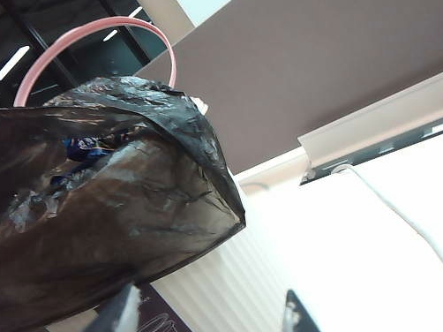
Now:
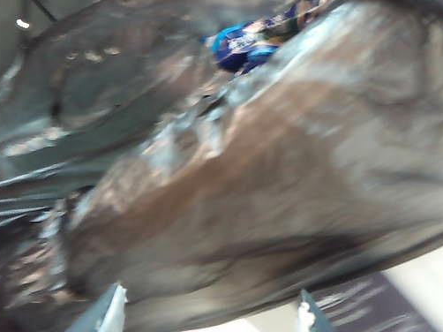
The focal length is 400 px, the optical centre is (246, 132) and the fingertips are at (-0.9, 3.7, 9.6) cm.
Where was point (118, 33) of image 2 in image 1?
out of view
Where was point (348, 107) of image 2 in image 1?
[130, 192]
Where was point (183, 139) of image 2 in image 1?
[37, 207]
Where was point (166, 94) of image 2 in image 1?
[23, 170]
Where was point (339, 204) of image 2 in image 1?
[121, 243]
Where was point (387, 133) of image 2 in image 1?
[152, 205]
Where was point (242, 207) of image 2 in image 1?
[66, 244]
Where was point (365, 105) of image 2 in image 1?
[141, 191]
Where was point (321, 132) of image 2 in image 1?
[114, 205]
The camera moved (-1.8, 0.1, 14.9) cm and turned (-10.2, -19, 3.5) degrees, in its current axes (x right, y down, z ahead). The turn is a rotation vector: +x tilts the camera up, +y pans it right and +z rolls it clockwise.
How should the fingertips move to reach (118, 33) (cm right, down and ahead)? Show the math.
Same point in image 1: out of view, so can't triangulate
Depth ≈ 24.0 cm
Right of the camera = (x - centre x) · depth / focal length = (118 - 246) · 24.0 / 400 = -7.7 cm
Down from the camera = (y - centre y) · depth / focal length = (33 - 132) · 24.0 / 400 = -5.9 cm
Offset = (right, down, depth) - fingertips = (-7.7, -5.9, 24.0) - (-0.9, 3.7, 9.6) = (-6.8, -9.6, 14.4) cm
Is that point where the fingertips would close? no
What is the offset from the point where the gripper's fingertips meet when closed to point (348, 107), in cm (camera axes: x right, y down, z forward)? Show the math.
Same point in image 1: (130, 192)
Lens distortion: small
Corrected for the turn = (130, 192) rotated by (10.2, 19, -3.5) degrees = (268, 122)
Disparity in x = 268 - 348 = -80 px
Pixels from centre = 268 - 246 = 22 px
Depth = (focal length · move right - pixels from centre · move ahead) / disparity = (400 · (-1.8) - 22 · 14.9) / (-80) = (-720 - 327.8) / (-80) = -1047.8 / (-80) = 13.1 cm
Right of the camera = (x - centre x) · depth / focal length = (348 - 246) · 13.1 / 400 = 3.3 cm
Down from the camera = (y - centre y) · depth / focal length = (107 - 132) · 13.1 / 400 = -0.8 cm
Offset = (right, down, depth) - fingertips = (3.3, -0.8, 13.1) - (-0.9, 3.7, 9.6) = (4.2, -4.5, 3.5) cm
Is that point where the fingertips would close? no
